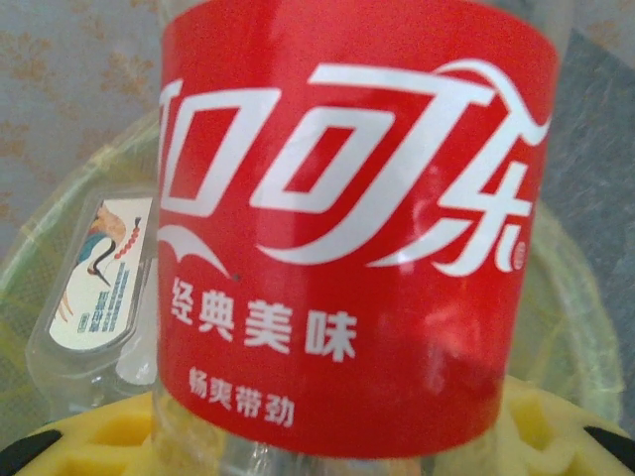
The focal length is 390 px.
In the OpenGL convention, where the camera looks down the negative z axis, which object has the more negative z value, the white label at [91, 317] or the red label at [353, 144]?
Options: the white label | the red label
the white label
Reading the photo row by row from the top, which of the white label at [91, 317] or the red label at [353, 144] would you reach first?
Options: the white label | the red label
the red label
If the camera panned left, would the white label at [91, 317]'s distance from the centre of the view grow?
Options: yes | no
no
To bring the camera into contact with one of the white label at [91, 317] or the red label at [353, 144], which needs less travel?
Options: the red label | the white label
the red label
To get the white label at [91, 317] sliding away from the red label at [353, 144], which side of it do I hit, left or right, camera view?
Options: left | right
right
